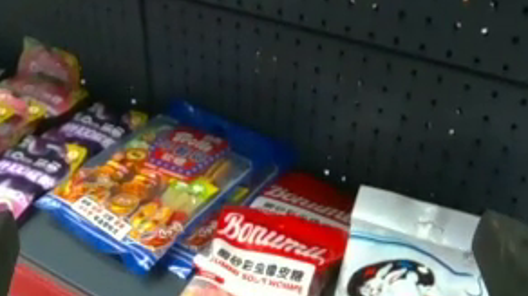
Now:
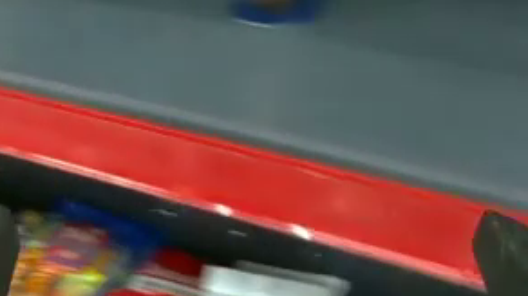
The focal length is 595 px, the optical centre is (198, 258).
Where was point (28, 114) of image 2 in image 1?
out of view
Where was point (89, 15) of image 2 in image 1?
out of view
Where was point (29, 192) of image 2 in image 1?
[138, 94]
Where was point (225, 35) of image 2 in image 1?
out of view
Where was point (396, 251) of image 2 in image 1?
out of view
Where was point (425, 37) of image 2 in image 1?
out of view
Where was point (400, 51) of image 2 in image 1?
out of view
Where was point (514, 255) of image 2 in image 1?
on the gripper
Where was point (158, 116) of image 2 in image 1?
out of view
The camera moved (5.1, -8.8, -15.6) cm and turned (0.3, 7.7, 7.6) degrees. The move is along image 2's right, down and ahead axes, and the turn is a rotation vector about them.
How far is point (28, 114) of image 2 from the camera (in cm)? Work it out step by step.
In image 1: out of view, so can't triangulate
Estimated depth ~ 36.1 cm
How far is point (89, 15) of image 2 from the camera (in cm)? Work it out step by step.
In image 1: out of view, so can't triangulate
Estimated depth ~ 45.8 cm
